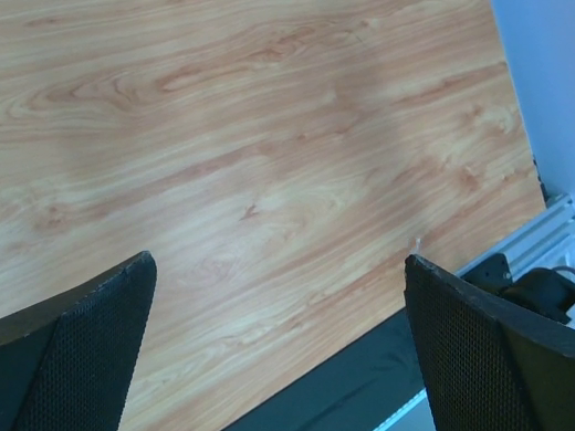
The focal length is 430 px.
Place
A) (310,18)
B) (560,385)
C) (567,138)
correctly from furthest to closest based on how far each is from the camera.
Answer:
(567,138), (310,18), (560,385)

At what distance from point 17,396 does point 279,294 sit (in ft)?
1.42

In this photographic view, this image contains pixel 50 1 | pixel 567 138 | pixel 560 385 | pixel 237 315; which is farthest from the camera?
pixel 567 138

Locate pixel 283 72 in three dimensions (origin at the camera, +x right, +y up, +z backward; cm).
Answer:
(-0.5, 16.8, -50.1)

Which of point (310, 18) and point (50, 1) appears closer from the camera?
point (50, 1)

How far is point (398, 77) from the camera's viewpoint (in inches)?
22.93

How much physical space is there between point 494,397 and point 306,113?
17.99 inches

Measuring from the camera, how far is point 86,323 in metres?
0.10

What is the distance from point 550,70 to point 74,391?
31.87 inches

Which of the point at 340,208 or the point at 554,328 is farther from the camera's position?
the point at 340,208

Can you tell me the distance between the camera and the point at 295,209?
0.51m

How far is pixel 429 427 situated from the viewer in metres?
0.60

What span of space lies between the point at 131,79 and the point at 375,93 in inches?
12.07

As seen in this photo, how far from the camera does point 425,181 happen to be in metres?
0.60

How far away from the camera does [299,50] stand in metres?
0.51

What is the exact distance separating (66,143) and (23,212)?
0.241 feet

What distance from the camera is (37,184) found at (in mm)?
383

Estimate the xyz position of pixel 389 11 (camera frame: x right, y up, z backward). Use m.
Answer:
(0.138, 0.276, -0.576)

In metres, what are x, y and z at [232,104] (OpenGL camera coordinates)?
(-0.060, 0.122, -0.471)

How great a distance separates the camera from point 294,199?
0.51 meters

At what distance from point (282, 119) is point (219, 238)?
0.510 ft

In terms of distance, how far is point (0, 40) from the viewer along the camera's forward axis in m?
0.37

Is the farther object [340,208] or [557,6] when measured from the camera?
[557,6]
